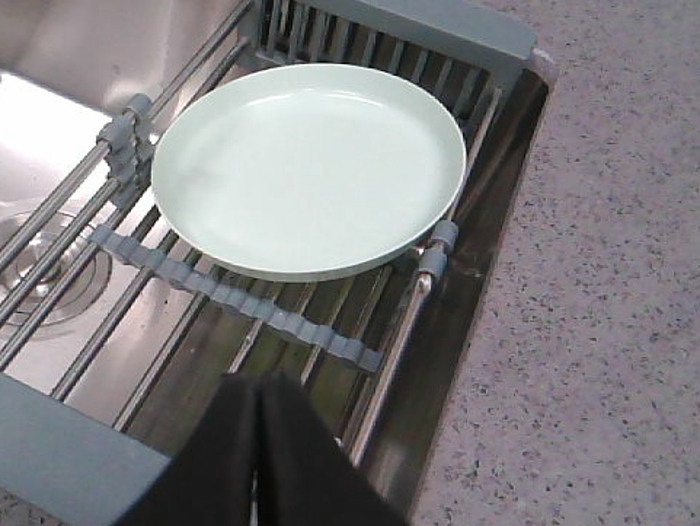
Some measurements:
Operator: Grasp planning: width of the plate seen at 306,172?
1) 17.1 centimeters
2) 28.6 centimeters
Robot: 1
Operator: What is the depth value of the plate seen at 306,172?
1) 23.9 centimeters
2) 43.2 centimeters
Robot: 2
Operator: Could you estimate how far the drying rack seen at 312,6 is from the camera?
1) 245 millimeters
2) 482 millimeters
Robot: 2
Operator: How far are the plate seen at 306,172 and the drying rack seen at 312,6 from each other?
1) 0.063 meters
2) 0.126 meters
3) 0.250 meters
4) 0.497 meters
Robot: 2
